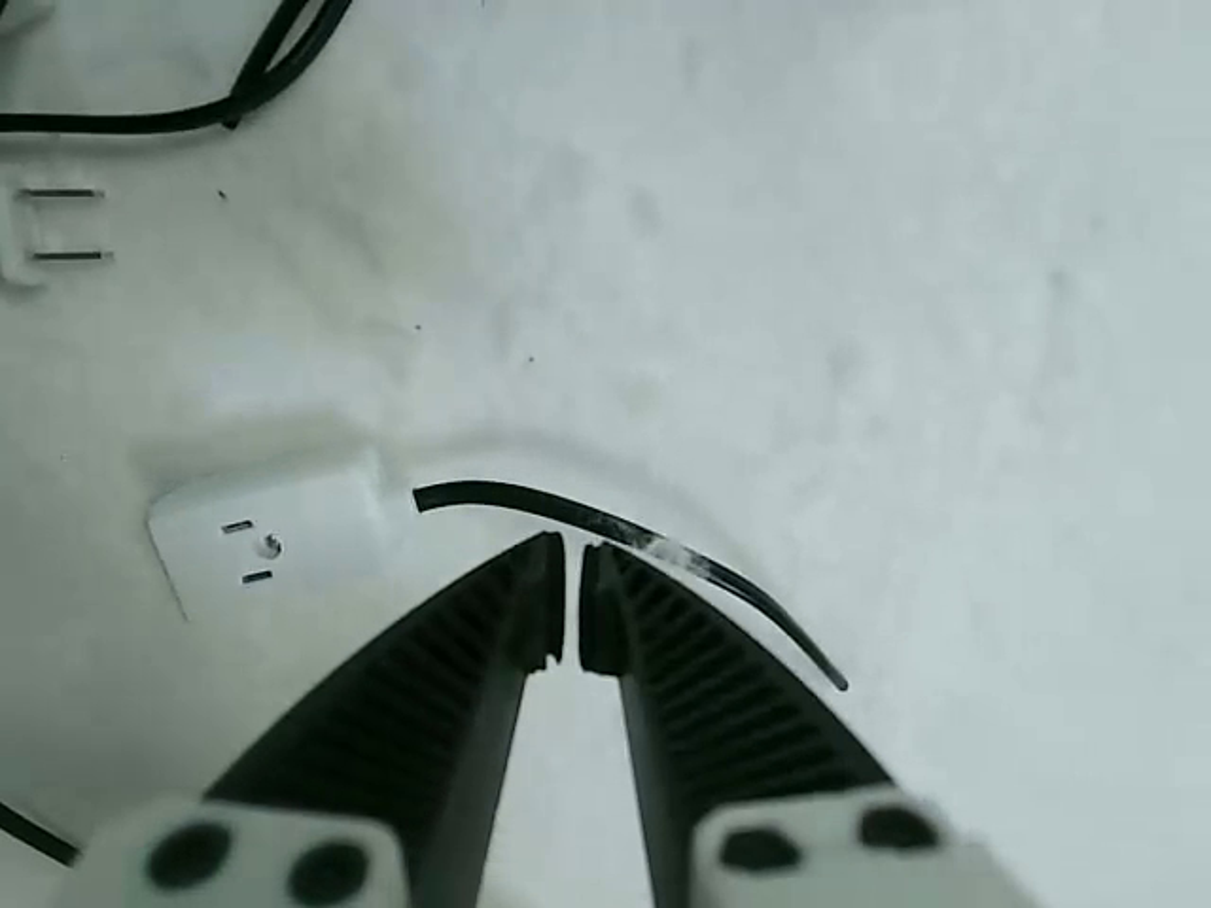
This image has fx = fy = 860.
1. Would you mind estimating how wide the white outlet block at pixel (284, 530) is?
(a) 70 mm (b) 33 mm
(b) 33 mm
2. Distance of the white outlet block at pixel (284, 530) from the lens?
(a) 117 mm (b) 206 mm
(b) 206 mm
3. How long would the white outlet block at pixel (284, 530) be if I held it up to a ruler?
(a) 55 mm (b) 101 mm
(a) 55 mm
